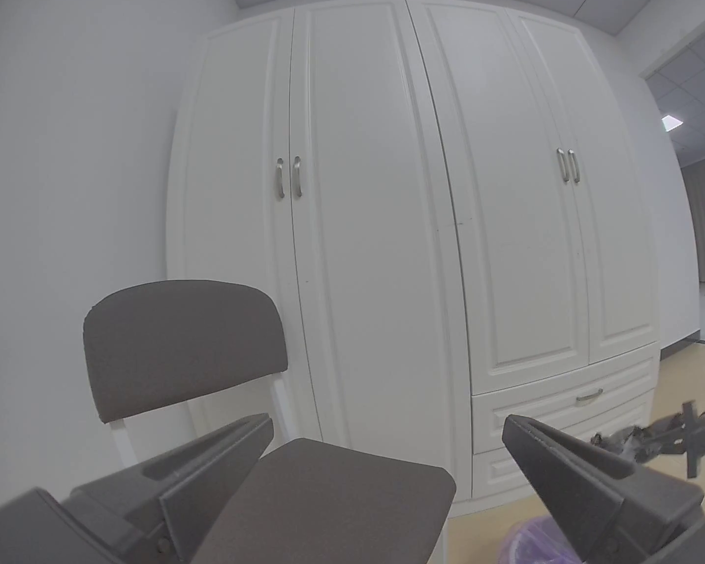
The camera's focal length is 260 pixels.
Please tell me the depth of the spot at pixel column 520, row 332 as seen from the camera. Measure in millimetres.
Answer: Looks like 567mm.
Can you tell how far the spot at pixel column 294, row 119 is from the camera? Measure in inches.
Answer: The spot at pixel column 294, row 119 sits about 25.0in away.
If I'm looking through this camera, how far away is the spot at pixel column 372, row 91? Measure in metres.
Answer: Depth: 0.616m.
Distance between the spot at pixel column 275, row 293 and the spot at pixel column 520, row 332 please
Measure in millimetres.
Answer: About 633mm.
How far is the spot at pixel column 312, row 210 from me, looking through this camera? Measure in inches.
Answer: Close to 24.5in.
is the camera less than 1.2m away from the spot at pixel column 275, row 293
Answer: Yes.
